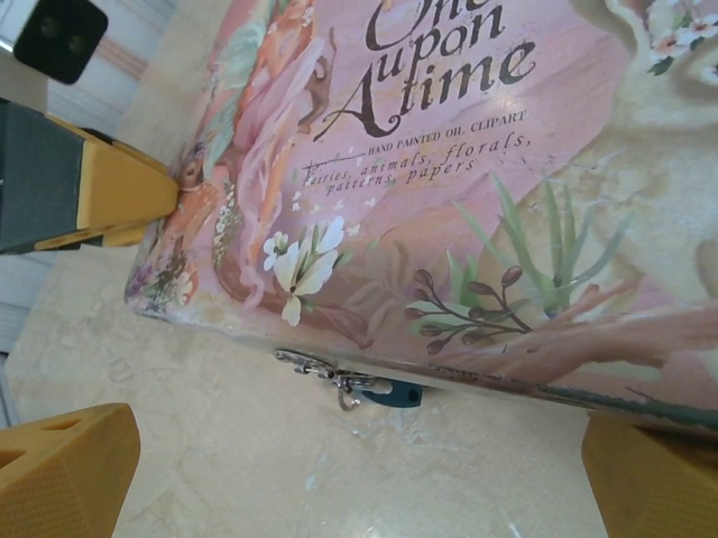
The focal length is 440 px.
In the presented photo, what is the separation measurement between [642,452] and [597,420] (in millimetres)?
14

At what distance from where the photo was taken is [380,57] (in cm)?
12.7

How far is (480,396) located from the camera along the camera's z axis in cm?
16.4

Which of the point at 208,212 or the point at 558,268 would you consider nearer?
the point at 558,268

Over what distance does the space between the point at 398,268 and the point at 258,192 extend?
6.9 centimetres

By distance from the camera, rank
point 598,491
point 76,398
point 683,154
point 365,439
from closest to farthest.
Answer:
point 683,154 → point 598,491 → point 365,439 → point 76,398

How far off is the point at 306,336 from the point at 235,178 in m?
0.077

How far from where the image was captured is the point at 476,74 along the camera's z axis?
0.102 metres

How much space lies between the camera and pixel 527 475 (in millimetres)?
145

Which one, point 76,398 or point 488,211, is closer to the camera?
point 488,211

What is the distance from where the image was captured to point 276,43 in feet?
0.566

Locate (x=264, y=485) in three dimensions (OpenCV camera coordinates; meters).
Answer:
(-0.049, 0.111, 0.222)

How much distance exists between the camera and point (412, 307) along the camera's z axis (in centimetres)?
9.2

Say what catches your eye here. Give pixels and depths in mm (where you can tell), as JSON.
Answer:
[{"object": "tiny blue-bodied padlock", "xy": [395, 393], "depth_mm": 168}, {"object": "small silvery clasp", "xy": [309, 364]}, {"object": "beige marbled table", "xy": [281, 482], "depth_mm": 215}]

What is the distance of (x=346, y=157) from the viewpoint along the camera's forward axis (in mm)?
123

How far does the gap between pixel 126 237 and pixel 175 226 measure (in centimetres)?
3.0

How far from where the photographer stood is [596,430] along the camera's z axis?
0.091 m

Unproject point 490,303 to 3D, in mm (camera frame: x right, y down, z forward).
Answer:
(24, 7, 81)
